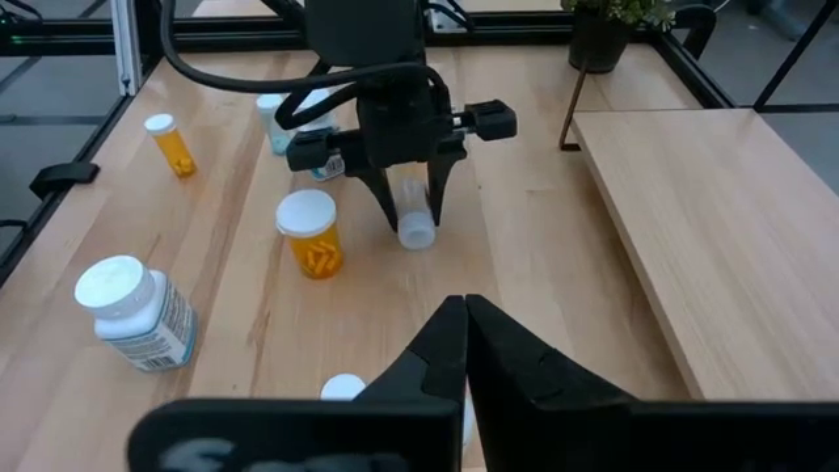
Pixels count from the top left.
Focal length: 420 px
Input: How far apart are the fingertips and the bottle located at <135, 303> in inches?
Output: About 9.7 inches.
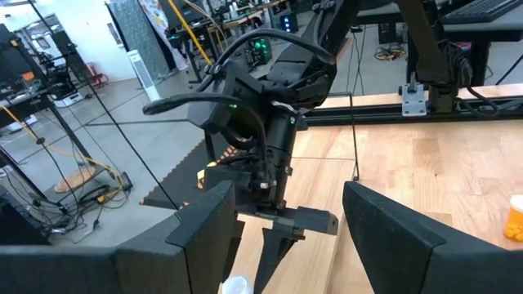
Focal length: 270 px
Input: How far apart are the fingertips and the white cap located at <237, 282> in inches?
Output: About 8.5 inches.
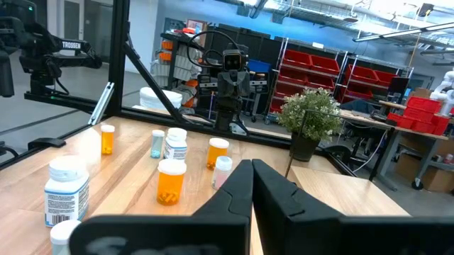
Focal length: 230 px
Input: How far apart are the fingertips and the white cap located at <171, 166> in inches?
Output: About 11.3 inches.
